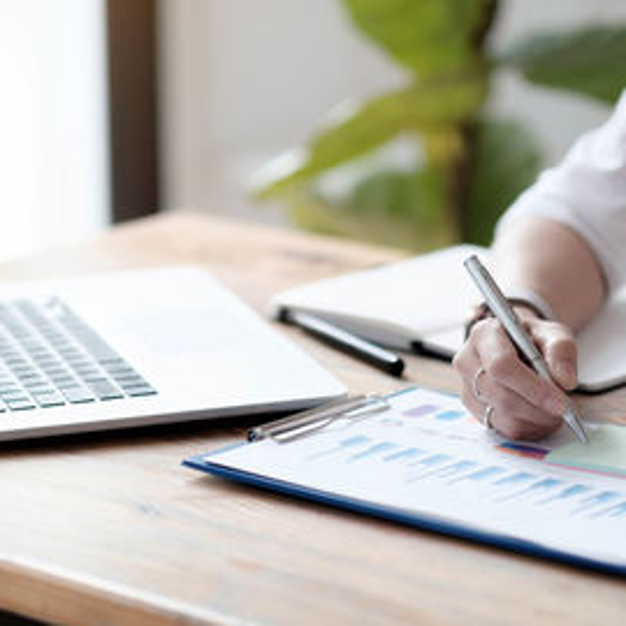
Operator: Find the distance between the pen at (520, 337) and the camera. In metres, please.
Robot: 1.40m
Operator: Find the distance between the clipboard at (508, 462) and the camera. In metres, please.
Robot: 1.30m
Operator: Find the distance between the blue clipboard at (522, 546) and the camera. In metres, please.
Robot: 1.18m
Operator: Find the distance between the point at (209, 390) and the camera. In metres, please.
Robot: 1.41m
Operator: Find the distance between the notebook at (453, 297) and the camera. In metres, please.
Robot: 1.66m
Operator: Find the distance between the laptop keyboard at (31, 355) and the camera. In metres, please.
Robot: 1.48m
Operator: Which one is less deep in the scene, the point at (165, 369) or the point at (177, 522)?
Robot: the point at (177, 522)
